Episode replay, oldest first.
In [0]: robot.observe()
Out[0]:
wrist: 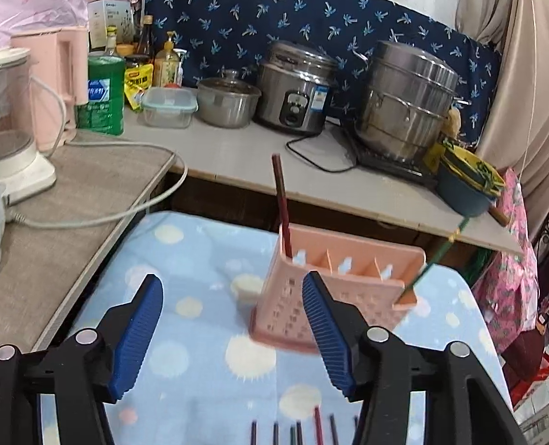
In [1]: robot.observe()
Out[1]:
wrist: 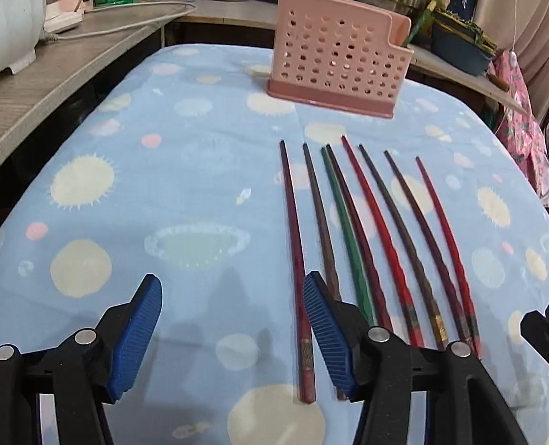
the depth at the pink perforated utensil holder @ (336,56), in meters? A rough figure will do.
0.32m
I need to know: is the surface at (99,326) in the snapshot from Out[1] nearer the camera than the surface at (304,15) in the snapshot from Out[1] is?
Yep
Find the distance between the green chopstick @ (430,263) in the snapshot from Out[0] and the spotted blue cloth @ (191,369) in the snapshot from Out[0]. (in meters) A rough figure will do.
0.31m
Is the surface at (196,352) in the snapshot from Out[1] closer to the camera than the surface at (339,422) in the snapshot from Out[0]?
Yep
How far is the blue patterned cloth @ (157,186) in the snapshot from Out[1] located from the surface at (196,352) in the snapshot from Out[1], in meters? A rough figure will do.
0.14m
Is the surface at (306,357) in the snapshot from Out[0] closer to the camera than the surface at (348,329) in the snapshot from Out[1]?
Nope
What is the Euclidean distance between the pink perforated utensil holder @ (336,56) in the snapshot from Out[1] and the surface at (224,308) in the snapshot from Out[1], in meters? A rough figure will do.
0.31m
